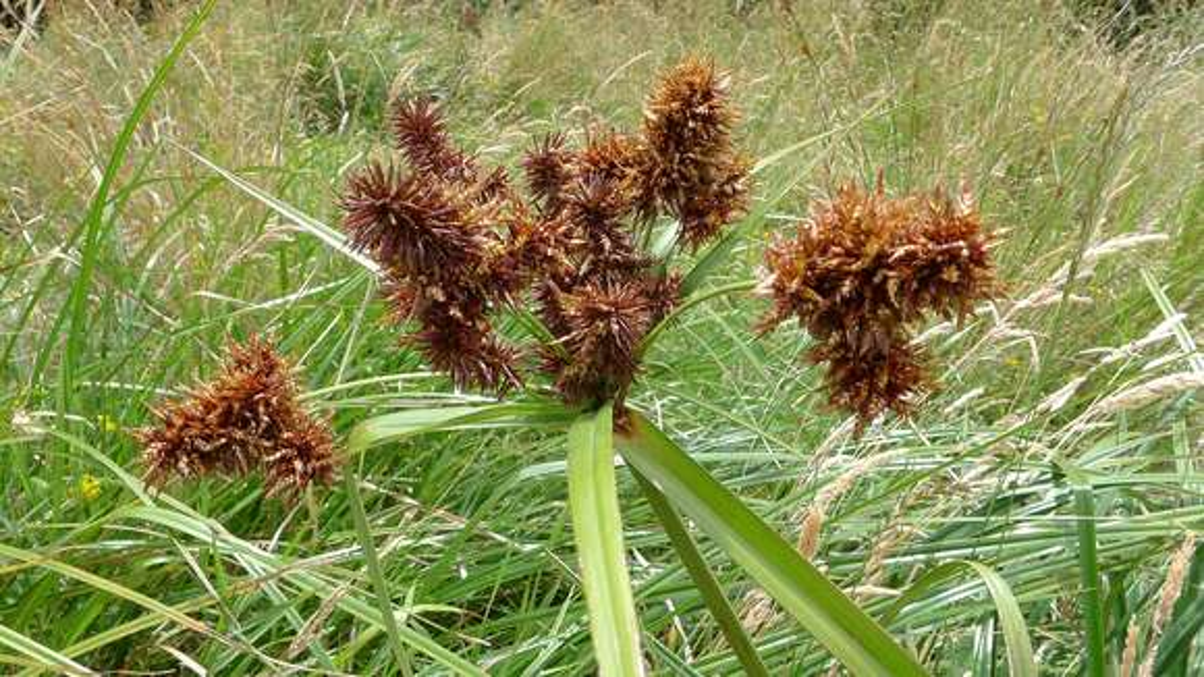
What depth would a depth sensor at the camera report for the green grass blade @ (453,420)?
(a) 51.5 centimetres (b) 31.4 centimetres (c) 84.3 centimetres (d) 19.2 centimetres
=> (a)
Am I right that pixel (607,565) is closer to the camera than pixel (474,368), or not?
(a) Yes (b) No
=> (a)
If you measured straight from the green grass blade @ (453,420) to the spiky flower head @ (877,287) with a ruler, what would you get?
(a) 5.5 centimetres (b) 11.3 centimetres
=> (b)
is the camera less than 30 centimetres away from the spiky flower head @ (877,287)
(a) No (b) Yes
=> (a)
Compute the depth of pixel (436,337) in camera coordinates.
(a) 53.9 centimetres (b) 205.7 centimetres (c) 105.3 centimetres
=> (a)
